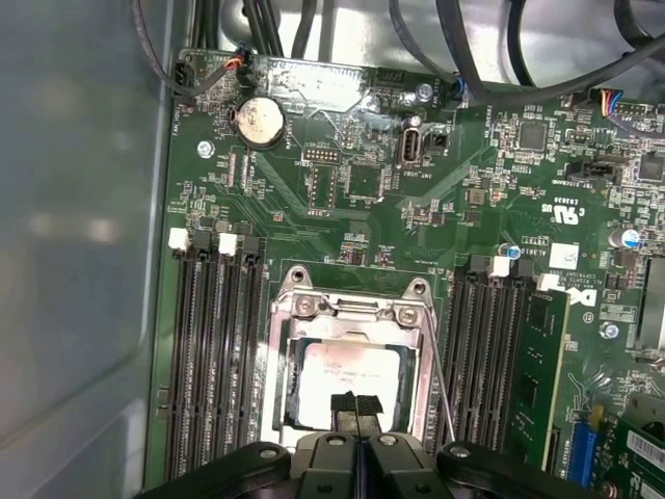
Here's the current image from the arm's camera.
I want to know how far the round coin battery @ 260,121 is from the camera. Give it in cm.
=> around 17.9 cm
Depth of the green motherboard @ 415,209 from the viewer in cm?
=> around 18.9 cm
How much more depth does the cpu @ 344,376 have than the point at 54,109 in cm?
=> around 7.6 cm
Camera distance of the point at 467,131 in cm?
=> around 18.8 cm
